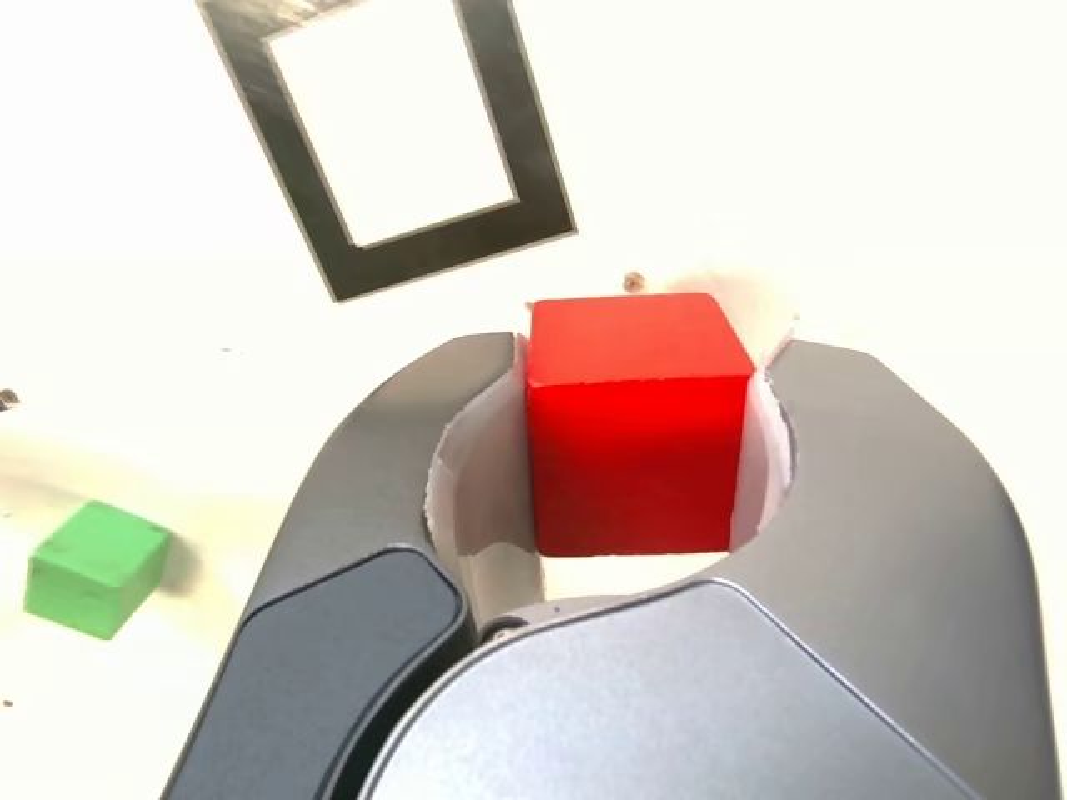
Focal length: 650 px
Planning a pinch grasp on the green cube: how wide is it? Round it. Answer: The green cube: about 5 centimetres.
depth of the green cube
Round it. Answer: 28 centimetres.
